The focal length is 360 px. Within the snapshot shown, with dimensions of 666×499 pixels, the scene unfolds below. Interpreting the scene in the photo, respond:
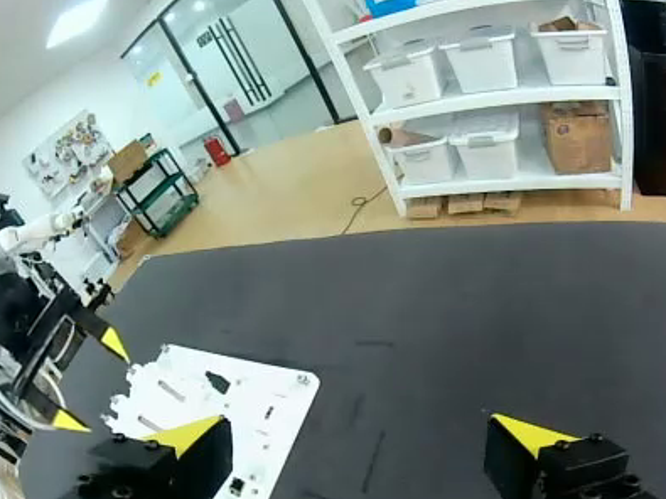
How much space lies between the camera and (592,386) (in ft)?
0.693

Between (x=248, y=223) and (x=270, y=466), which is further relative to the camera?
(x=248, y=223)

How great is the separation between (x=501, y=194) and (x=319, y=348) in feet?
4.506

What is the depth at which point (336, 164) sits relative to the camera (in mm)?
2510

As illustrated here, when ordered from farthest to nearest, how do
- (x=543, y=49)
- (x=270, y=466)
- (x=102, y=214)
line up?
(x=102, y=214), (x=543, y=49), (x=270, y=466)

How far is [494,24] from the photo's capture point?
1.280 metres

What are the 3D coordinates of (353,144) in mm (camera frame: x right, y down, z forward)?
(143, -827, 2710)

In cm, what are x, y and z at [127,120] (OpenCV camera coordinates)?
(-250.6, -163.1, 361.7)

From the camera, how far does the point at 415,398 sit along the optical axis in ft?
0.929

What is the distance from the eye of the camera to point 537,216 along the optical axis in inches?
51.60

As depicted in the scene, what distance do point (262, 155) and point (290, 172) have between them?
95.0cm

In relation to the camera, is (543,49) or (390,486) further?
(543,49)

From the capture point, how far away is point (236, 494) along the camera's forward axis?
10.63 inches

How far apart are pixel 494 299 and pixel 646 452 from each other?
210 mm

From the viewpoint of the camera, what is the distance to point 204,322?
1.711 feet

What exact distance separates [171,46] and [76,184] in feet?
5.898

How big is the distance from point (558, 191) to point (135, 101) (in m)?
4.447

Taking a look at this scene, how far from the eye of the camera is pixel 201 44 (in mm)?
3144

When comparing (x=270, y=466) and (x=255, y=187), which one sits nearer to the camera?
(x=270, y=466)

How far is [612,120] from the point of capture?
1.037 meters

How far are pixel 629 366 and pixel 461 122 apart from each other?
1449 mm

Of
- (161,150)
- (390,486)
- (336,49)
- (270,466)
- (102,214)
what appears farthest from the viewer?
(102,214)

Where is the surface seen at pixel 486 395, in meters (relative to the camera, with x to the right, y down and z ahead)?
(0.125, 0.118, 0.255)
